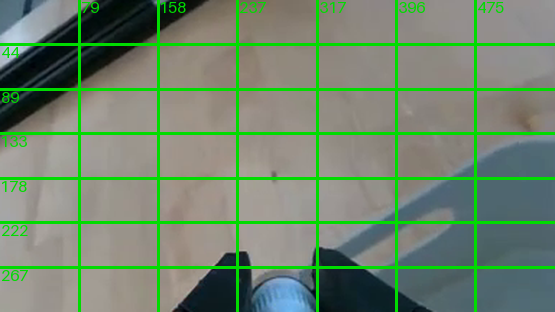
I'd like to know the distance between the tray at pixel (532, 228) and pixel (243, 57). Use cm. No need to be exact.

24 cm.

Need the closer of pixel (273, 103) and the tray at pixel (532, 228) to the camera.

The tray at pixel (532, 228).

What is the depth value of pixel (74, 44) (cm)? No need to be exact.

49 cm.

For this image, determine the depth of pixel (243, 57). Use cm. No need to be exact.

37 cm.

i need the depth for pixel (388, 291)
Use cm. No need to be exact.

8 cm.

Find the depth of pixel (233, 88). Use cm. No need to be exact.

35 cm.

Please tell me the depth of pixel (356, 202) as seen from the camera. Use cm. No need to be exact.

26 cm.

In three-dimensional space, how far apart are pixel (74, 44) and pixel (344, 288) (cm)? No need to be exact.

49 cm.

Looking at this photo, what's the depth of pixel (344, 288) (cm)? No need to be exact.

8 cm.

